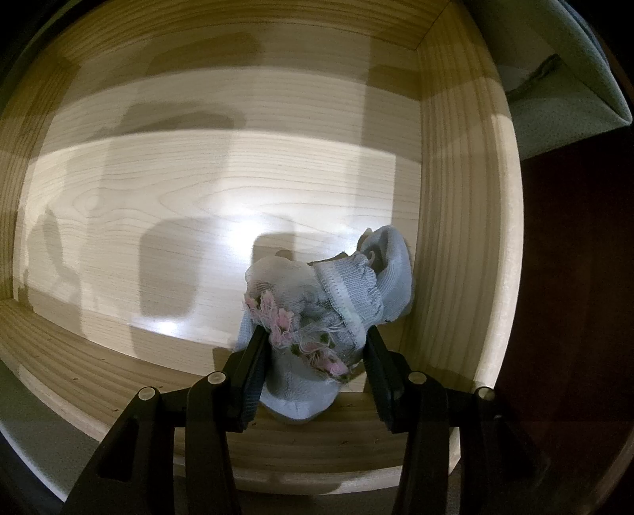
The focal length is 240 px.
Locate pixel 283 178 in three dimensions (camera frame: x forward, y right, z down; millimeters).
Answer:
(134, -18, -54)

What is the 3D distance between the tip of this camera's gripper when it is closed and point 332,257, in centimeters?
4.6

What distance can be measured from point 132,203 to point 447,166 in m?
0.197

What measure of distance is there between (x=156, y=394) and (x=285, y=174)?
12.8 centimetres

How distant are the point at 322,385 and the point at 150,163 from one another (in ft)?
0.555

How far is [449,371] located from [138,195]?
20.7 cm

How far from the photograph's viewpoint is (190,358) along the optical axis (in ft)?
0.444

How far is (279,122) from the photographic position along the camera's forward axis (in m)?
0.131

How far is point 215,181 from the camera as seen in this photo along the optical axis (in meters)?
0.130

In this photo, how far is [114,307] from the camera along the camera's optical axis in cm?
12.7

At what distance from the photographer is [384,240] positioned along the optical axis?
0.122 m

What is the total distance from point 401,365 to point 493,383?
45mm

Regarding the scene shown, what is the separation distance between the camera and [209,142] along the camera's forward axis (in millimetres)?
127

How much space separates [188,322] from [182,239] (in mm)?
51

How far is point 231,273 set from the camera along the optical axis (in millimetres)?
135

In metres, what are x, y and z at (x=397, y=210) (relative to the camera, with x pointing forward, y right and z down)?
(0.143, 0.051, -0.037)

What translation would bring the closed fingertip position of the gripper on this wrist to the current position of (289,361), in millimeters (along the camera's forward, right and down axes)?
(-30, -12, 3)

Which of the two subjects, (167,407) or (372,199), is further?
(372,199)

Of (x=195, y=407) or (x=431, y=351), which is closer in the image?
(x=195, y=407)

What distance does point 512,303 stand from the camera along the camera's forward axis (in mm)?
73

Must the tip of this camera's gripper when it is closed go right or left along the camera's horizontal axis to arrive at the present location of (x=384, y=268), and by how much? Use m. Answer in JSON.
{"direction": "right", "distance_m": 0.033}

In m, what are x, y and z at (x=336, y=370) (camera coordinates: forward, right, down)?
(0.099, 0.009, 0.043)

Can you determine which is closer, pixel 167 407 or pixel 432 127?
pixel 167 407

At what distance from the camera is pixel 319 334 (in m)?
0.100

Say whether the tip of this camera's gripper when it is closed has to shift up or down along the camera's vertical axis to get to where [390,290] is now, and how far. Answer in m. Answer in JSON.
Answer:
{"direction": "up", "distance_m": 0.027}
